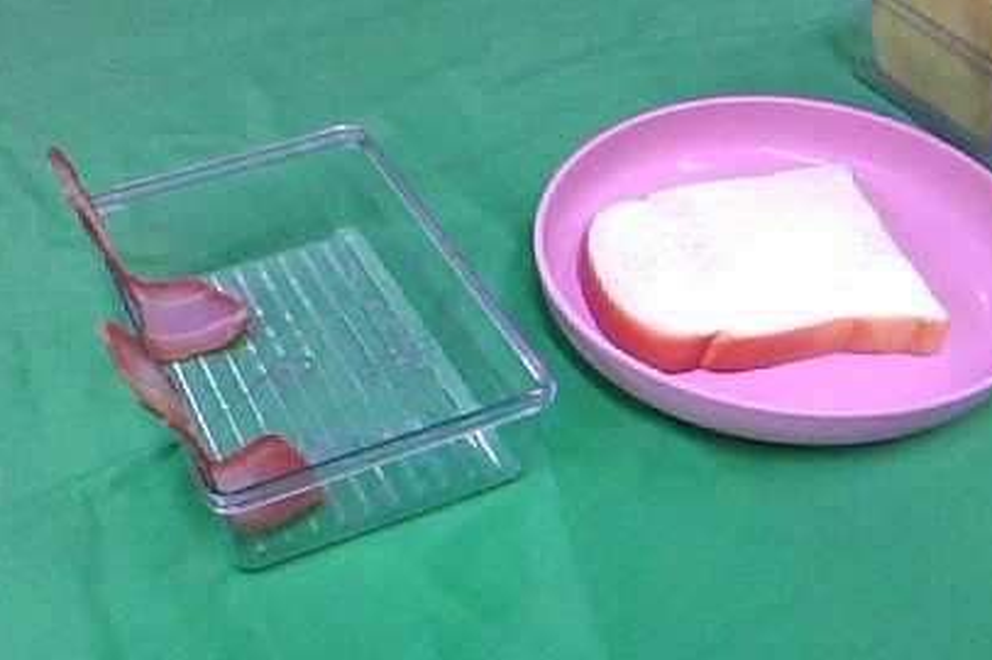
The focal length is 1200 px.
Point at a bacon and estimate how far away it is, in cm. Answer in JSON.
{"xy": [186, 319], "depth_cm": 53.3}
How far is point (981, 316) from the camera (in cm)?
50.7
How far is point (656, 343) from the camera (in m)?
0.492
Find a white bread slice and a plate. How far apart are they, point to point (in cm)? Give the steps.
White bread slice: pixel (758, 270), depth: about 50.5 cm
Plate: pixel (968, 233), depth: about 53.3 cm
Offset across the image: about 10.2 cm
Depth offset = 53.3 - 50.5 = 2.8 cm
Straight-line distance = sqrt(offset across the image^2 + depth offset^2) = sqrt(10.2^2 + 2.8^2) = 10.6 cm
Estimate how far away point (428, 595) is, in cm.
43.4
